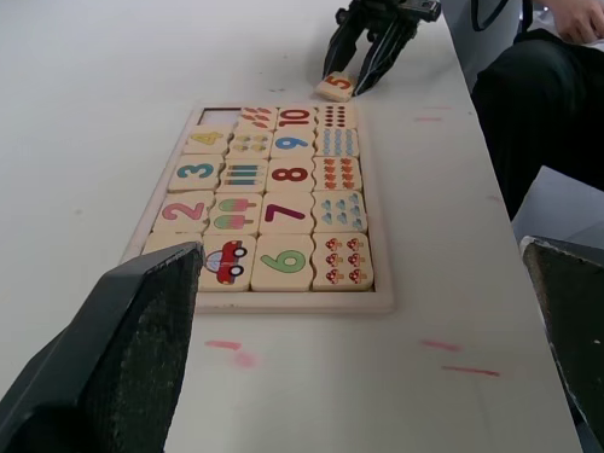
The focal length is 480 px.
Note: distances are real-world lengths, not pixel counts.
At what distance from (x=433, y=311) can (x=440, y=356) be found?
0.024 meters

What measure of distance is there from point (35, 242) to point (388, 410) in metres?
0.195

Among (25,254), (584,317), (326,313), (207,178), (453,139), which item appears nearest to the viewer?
(584,317)

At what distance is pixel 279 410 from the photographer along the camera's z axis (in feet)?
0.591

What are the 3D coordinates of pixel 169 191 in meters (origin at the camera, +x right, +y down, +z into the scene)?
(-0.076, -0.021, 0.279)

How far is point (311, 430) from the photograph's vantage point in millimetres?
174

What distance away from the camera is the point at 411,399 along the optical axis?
0.181 metres

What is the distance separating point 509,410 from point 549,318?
102mm

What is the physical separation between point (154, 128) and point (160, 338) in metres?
0.292

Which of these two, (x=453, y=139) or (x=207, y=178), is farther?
(x=453, y=139)

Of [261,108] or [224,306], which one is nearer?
[224,306]

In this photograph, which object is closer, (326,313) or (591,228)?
(326,313)

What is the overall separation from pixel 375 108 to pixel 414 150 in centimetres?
6.5

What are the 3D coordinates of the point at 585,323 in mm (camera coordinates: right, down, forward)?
(48, 16, 79)

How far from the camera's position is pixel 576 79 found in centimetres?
83.7

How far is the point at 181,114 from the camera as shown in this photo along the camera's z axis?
1.178 feet

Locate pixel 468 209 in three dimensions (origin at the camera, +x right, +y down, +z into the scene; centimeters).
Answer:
(9.5, -1.0, 26.8)

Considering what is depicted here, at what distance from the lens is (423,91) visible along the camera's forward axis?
15.19 inches

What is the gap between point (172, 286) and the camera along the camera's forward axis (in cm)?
8.3

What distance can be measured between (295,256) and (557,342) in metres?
0.156

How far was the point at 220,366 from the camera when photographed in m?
0.195

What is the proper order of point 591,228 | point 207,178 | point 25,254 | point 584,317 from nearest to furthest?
point 584,317
point 25,254
point 207,178
point 591,228

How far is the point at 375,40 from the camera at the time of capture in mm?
389
